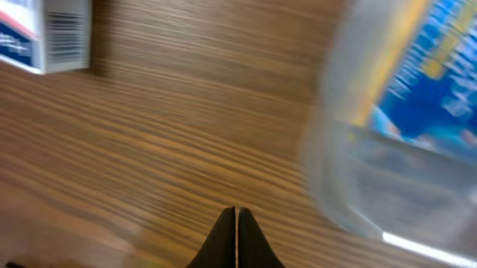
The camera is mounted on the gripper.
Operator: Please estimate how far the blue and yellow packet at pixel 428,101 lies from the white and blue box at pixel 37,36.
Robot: 22.1 centimeters
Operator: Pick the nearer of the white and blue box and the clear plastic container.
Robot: the white and blue box
